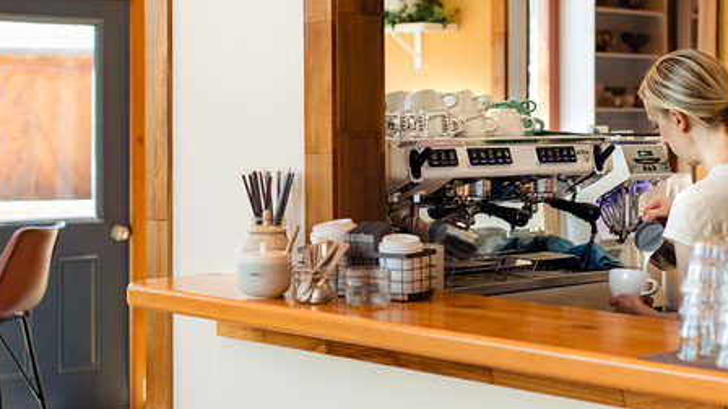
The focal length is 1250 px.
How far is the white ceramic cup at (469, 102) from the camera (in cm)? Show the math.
Edges: (447, 100), (491, 100)
Physical size ~ 12.7 cm
Size in pixels = 491 - 447 = 44 px
Depth = focal length * physical size / size in pixels = 1250 * 12.7 / 44 = 360.8 cm
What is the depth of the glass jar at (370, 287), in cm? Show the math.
Edges: (344, 287), (390, 287)
Physical size ~ 10.1 cm
Size in pixels = 390 - 344 = 46 px
Depth = focal length * physical size / size in pixels = 1250 * 10.1 / 46 = 274.5 cm
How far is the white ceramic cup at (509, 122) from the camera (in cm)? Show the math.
Edges: (485, 117), (524, 117)
Physical size ~ 11.5 cm
Size in pixels = 524 - 485 = 39 px
Depth = focal length * physical size / size in pixels = 1250 * 11.5 / 39 = 368.6 cm
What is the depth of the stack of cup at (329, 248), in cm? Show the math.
Edges: (334, 219), (334, 276)
Physical size ~ 13.2 cm
Size in pixels = 276 - 219 = 57 px
Depth = focal length * physical size / size in pixels = 1250 * 13.2 / 57 = 289.5 cm
